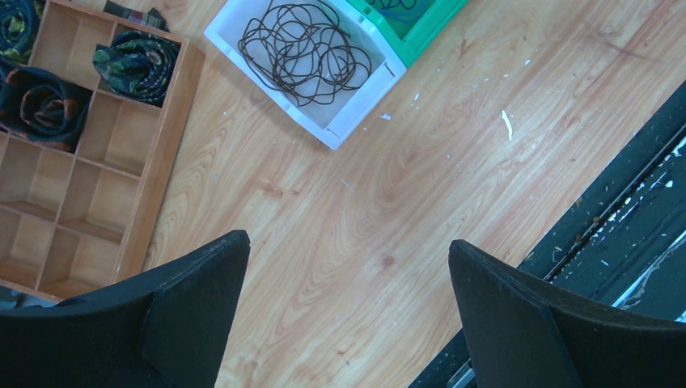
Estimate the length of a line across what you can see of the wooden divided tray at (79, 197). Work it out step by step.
Real size: about 34.4 cm
Edge pixels: (41, 296), (125, 20)
Size in pixels = sqrt((125 - 41)^2 + (296 - 20)^2) = 288 px
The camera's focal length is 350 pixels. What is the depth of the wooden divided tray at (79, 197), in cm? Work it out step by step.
Distance = focal length * real size / size in pixels = 350 * 34.4 / 288 = 41.8 cm
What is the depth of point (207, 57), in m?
0.452
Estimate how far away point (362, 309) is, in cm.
43.0
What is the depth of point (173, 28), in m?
0.458
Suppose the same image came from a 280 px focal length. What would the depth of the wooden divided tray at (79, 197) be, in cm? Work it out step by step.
Distance = focal length * real size / size in pixels = 280 * 34.4 / 288 = 33.4 cm
